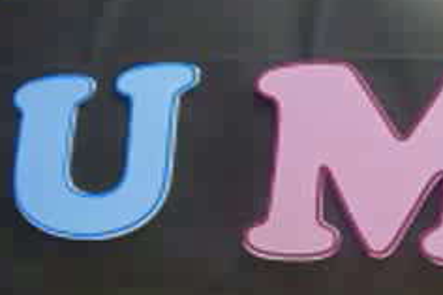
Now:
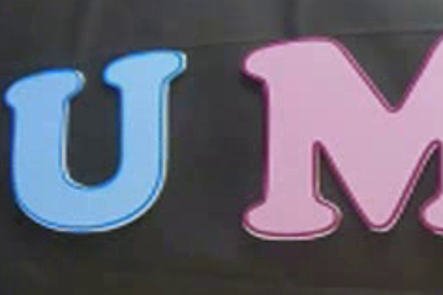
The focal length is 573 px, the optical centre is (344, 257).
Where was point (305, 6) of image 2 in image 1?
[322, 28]
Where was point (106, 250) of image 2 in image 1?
[102, 259]
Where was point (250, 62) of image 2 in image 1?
[264, 81]
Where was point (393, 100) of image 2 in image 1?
[402, 128]
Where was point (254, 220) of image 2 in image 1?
[254, 239]
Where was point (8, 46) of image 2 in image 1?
[21, 46]
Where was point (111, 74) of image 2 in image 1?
[123, 83]
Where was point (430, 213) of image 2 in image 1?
[429, 242]
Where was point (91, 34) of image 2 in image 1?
[106, 41]
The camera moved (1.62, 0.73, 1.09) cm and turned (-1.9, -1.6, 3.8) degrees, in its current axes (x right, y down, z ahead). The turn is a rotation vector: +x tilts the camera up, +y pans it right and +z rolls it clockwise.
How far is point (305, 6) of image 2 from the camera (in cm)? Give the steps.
In image 1: (322, 28)
Lens distortion: too large to triangulate
Depth by eye ≈ 62.7 cm
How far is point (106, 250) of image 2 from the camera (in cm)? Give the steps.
In image 1: (102, 259)
Lens distortion: too large to triangulate
Depth by eye ≈ 74.6 cm
